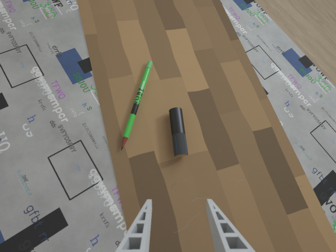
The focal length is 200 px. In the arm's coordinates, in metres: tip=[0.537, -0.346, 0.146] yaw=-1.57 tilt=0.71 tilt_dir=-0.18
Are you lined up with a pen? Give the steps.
Pen: pixel (136, 103)
Spot straight below the gripper: (165, 201)
Offset right in the picture ≈ -0.041 m
Offset up in the picture ≈ 0.127 m
Picture right, in the arm's axes = (cos(yaw), sin(yaw)) = (cos(-1.57), sin(-1.57)) = (0.001, -1.000)
Picture up, in the arm's axes = (-sin(yaw), cos(yaw)) = (1.000, 0.001)
Move = offset right × picture right + offset up × picture up = -0.041 × (0.001, -1.000) + 0.127 × (1.000, 0.001) = (0.127, 0.041) m
Target = tip + move = (0.537, -0.346) + (0.127, 0.041) = (0.664, -0.305) m
Length of the move = √(0.127² + 0.041²) = 0.133 m
Lined up (within 0.02 m)? 0.133 ≥ 0.02, so no
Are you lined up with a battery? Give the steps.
Battery: pixel (178, 132)
Spot straight below the gripper: (165, 201)
Offset right in the picture ≈ 0.015 m
Offset up in the picture ≈ 0.084 m
Picture right, in the arm's axes = (cos(yaw), sin(yaw)) = (cos(-1.57), sin(-1.57)) = (0.001, -1.000)
Picture up, in the arm's axes = (-sin(yaw), cos(yaw)) = (1.000, 0.001)
Move = offset right × picture right + offset up × picture up = 0.015 × (0.001, -1.000) + 0.084 × (1.000, 0.001) = (0.084, -0.015) m
Target = tip + move = (0.537, -0.346) + (0.084, -0.015) = (0.621, -0.361) m
Length of the move = √(0.084² + (-0.015)²) = 0.085 m
Lined up (within 0.02 m)? 0.085 ≥ 0.02, so no
